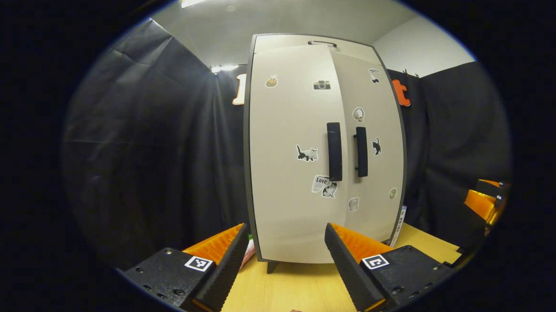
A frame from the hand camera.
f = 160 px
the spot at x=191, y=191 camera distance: 0.53 meters.
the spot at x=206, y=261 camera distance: 0.06 meters.
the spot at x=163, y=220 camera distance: 0.35 meters.
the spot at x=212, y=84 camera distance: 0.70 meters.
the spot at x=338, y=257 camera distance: 0.08 meters.
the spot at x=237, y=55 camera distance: 0.78 meters.
